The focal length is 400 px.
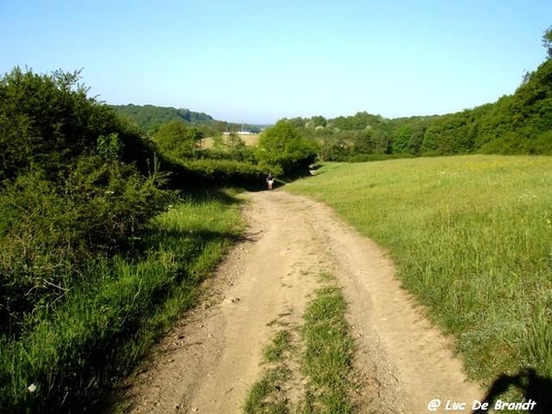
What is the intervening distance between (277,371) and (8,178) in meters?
8.92

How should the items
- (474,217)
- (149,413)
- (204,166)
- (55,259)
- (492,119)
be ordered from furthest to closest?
(492,119) → (204,166) → (474,217) → (55,259) → (149,413)

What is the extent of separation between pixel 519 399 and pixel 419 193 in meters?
14.6

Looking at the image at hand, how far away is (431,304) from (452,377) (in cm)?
167

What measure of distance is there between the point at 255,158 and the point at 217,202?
50.9 metres

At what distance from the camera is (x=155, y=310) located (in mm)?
5832

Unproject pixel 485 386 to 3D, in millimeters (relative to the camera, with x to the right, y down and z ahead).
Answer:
(1996, 1715, 3857)

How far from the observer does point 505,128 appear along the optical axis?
66188 millimetres

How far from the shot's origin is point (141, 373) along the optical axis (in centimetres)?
444

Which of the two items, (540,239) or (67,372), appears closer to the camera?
(67,372)

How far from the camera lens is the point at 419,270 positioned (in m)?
7.01

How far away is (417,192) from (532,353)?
14520mm

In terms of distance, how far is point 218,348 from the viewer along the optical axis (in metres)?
5.06

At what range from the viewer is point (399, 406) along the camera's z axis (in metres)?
3.90

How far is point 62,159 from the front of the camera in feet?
35.3

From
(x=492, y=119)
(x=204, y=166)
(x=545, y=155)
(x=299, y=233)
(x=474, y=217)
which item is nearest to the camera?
(x=474, y=217)

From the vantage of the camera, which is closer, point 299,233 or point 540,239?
point 540,239

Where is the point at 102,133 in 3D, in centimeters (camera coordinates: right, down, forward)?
(-605, -255, 1412)

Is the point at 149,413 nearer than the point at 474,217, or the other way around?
the point at 149,413

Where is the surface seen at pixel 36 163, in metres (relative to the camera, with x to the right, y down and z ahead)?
(-5.85, -1.07, 9.88)

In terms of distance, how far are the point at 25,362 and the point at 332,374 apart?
3107 mm

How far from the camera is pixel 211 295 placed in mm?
6828

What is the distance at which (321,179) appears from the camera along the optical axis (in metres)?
41.0
